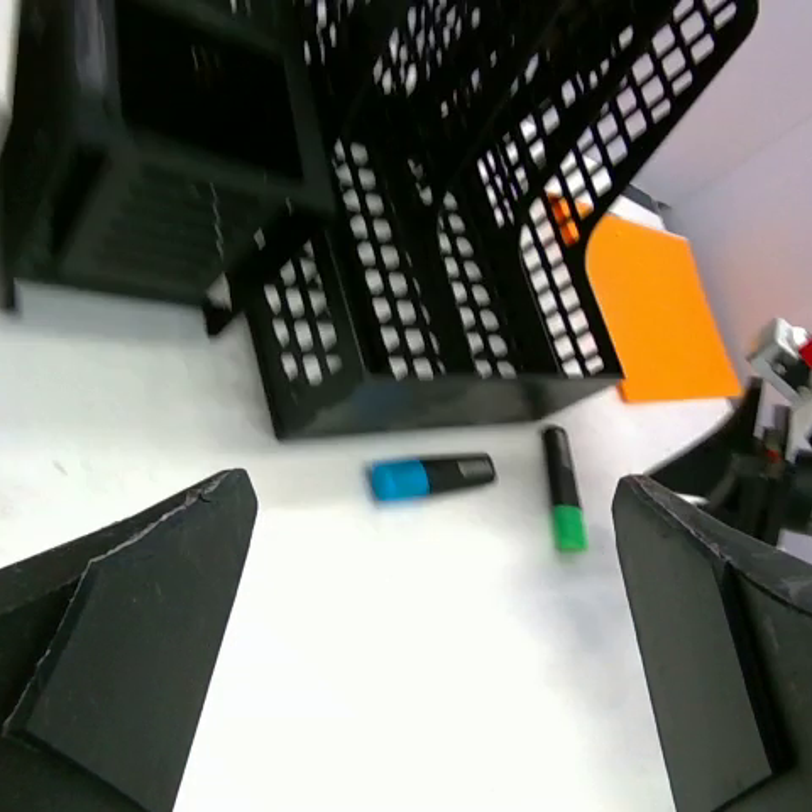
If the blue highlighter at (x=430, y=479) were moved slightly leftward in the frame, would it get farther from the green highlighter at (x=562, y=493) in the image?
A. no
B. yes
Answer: B
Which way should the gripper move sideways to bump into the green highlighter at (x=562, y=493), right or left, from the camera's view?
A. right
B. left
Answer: A
